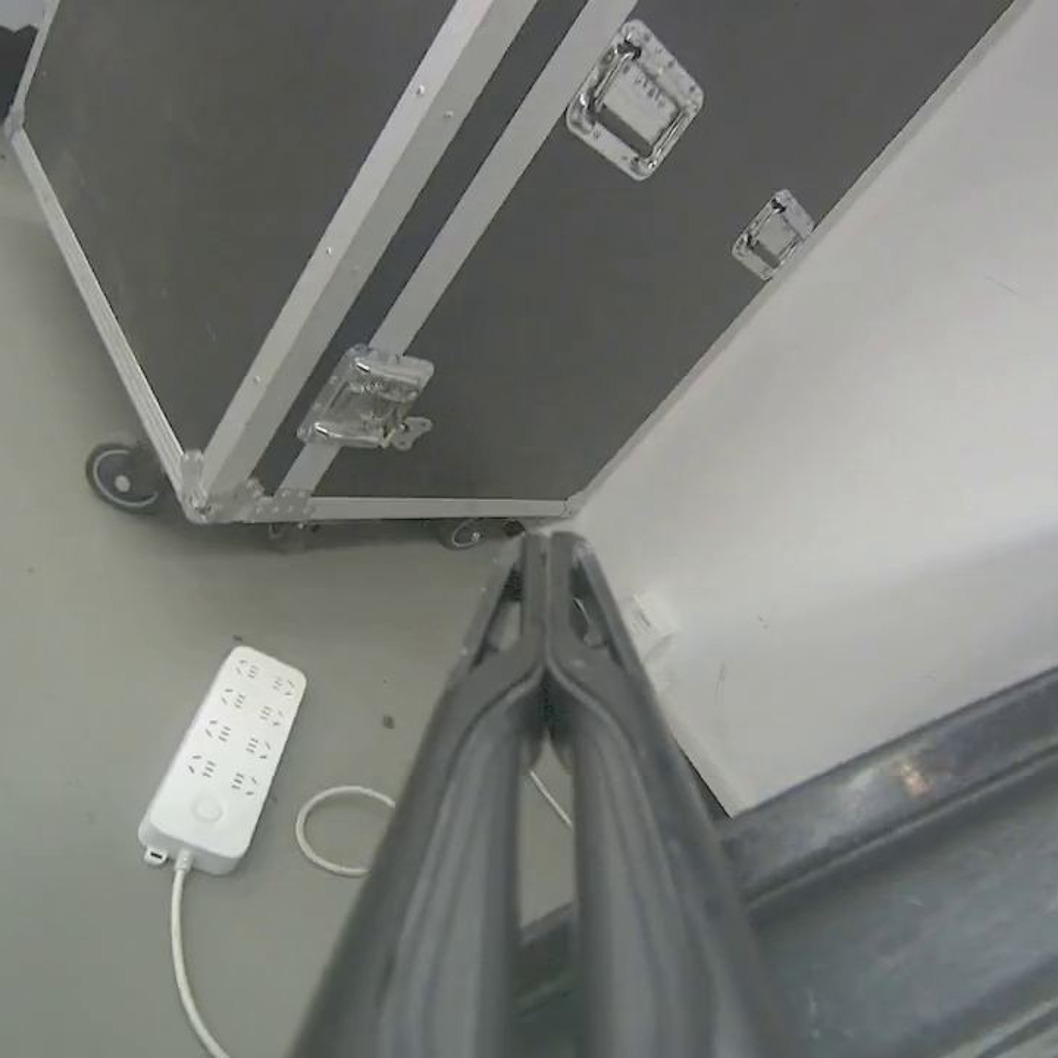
width of the power strip at (216, 783): 10 cm.
